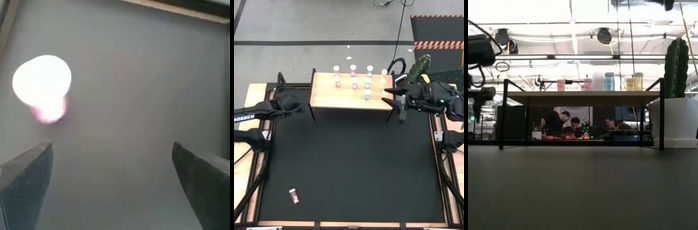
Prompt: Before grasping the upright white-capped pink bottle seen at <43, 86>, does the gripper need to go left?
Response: yes

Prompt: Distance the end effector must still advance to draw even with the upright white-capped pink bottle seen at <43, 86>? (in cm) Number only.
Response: 1.4

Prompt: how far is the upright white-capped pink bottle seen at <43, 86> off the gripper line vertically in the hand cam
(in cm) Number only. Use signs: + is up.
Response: 3.3

